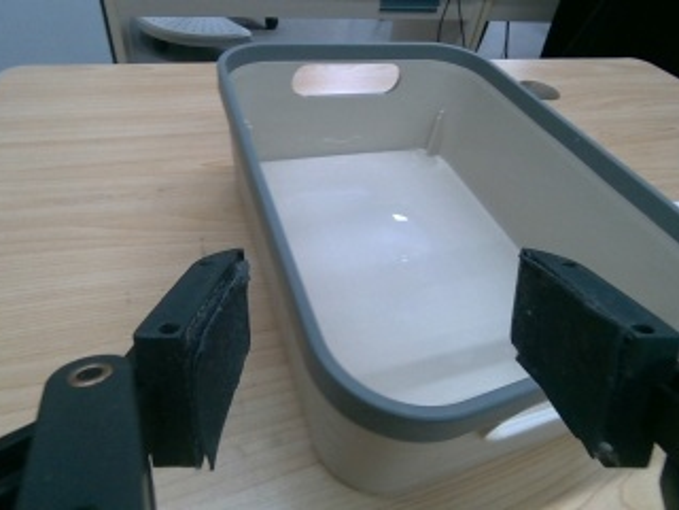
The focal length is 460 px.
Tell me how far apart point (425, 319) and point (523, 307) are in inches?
6.56

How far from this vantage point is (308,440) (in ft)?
0.68

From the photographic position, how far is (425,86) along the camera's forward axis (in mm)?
354

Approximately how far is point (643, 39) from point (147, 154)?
1.32 m

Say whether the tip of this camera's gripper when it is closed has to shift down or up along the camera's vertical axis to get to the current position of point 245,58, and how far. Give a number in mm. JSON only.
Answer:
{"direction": "up", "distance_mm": 133}

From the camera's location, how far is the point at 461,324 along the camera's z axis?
0.27 meters

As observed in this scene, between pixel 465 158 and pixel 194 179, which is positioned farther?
pixel 465 158

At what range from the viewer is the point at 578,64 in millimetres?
610

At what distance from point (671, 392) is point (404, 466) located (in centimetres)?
11.8

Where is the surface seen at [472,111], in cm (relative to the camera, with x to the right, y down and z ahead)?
(10.0, -10.7, 34.6)

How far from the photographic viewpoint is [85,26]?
1176 mm

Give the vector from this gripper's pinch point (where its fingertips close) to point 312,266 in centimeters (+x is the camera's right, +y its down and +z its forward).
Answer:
(-2.5, 0.1, 16.9)

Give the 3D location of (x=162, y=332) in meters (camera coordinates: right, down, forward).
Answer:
(-0.027, 0.012, 0.068)

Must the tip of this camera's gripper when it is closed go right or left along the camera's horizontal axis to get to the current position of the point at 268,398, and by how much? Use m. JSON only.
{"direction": "left", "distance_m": 0.043}

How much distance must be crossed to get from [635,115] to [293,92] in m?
0.41

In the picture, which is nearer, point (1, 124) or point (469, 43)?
point (1, 124)

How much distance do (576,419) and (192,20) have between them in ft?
6.53

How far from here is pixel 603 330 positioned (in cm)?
7.4

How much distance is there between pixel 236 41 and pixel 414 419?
1871mm

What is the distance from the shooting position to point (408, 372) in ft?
0.78

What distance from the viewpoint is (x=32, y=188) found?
0.30m

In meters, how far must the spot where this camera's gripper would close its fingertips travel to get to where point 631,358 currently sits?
0.06

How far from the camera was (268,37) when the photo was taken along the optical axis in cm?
192.3

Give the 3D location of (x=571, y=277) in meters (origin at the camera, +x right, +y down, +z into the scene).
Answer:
(0.044, 0.004, 0.087)

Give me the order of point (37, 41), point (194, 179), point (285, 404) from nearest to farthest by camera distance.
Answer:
point (285, 404) < point (194, 179) < point (37, 41)

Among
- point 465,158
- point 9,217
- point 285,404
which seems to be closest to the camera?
point 285,404
